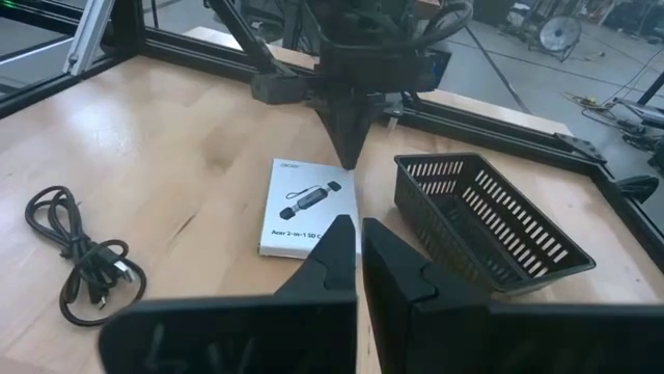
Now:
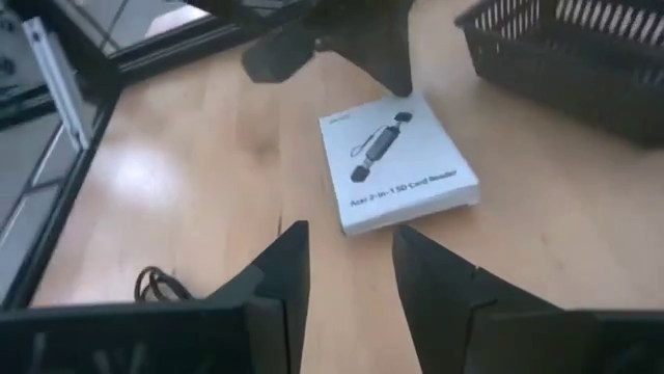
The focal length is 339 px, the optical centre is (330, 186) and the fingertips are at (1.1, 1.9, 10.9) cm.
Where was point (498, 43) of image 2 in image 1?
[415, 190]
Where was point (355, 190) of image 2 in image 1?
[278, 223]
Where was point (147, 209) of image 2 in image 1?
[86, 151]
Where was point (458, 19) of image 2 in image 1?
[397, 157]
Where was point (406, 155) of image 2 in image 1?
[324, 214]
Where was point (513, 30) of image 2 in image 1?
[432, 189]
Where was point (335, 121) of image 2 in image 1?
[286, 165]
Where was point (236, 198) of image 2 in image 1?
[169, 183]
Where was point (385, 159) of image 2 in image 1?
[308, 211]
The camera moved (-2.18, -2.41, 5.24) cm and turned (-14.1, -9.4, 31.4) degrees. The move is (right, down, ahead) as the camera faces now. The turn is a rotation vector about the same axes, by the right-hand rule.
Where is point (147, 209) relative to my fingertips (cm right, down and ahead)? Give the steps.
In image 1: (86, 151)
Lens distortion: small, but the shift is too small to rely on once the turn is undone
Estimated depth ≈ 30.7 cm
Right of the camera = (x − centre x) × depth ÷ focal length = (147 − 330) × 30.7 ÷ 339 = -16.6 cm
Down from the camera = (y − centre y) × depth ÷ focal length = (209 − 186) × 30.7 ÷ 339 = 2.1 cm
From the fingertips = (right, down, depth) − fingertips = (-16.6, 2.1, 30.7) − (1.1, 1.9, 10.9) = (-17.7, 0.2, 19.8) cm
Is that point where the fingertips would close? no
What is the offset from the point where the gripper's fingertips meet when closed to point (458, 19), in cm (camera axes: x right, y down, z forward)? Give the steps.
In image 1: (397, 157)
Lens distortion: small
Corrected for the turn = (397, 157) rotated by (14.1, 9.4, -31.4) degrees = (409, 19)
Disparity in x = 409 − 458 = -49 px
Pixels from centre = 409 − 330 = 79 px
Depth = (focal length × move right − pixels from centre × move ahead) ÷ disparity = (339 × (-2.18) − 79 × 5.24) ÷ (-49) = (-739.02 − 413.96) ÷ (-49) = -1152.98 ÷ (-49) = 23.5 cm
Right of the camera = (x − centre x) × depth ÷ focal length = (458 − 330) × 23.5 ÷ 339 = 8.9 cm
Down from the camera = (y − centre y) × depth ÷ focal length = (19 − 186) × 23.5 ÷ 339 = -11.6 cm
From the fingertips = (right, down, depth) − fingertips = (8.9, -11.6, 23.5) − (1.1, 1.9, 10.9) = (7.8, -13.5, 12.6) cm
Is that point where the fingertips would close? no
